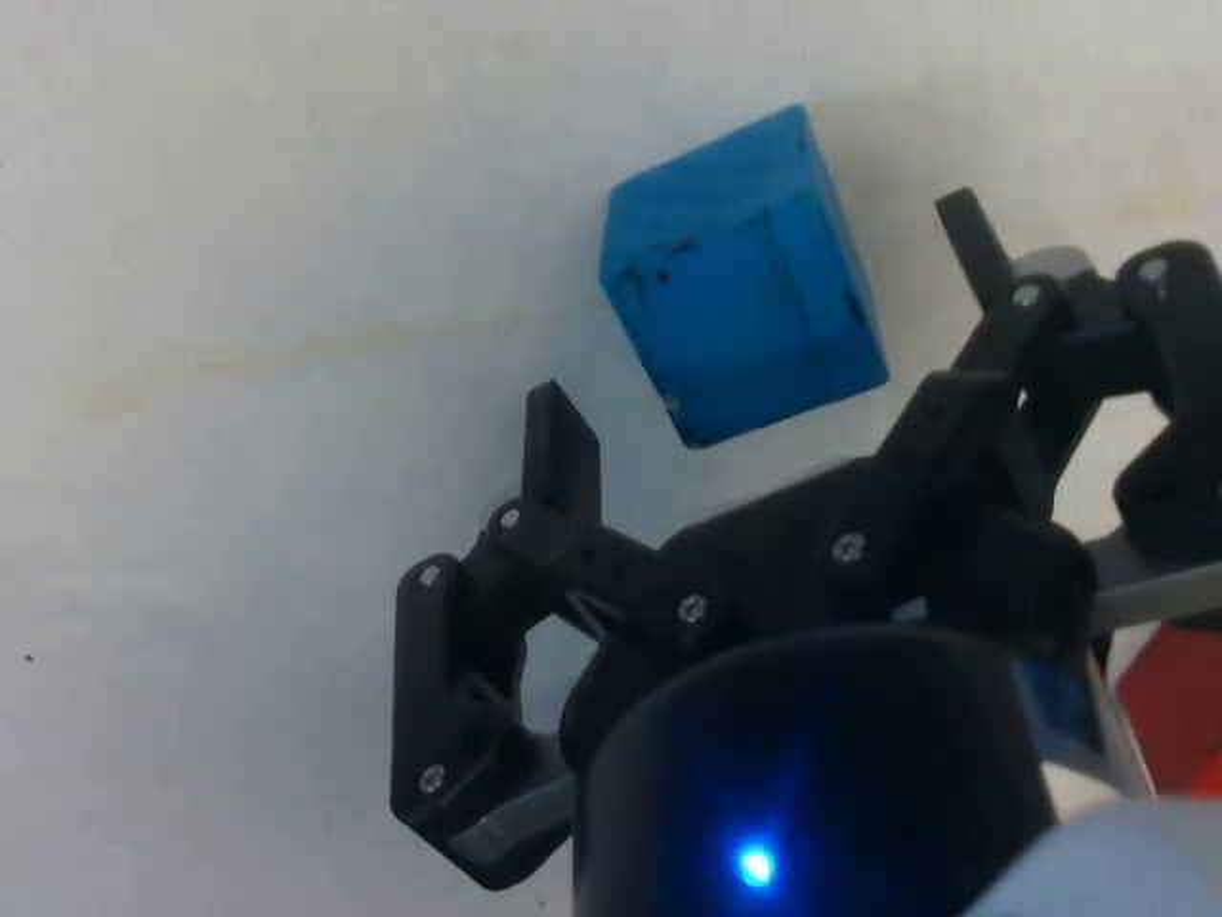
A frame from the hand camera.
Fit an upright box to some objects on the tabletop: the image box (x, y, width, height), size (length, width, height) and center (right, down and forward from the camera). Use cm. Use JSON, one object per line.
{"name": "blue cube", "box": [600, 105, 288, 342], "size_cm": [5.0, 4.9, 5.3], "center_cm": [3.1, -4.4, 26.7]}

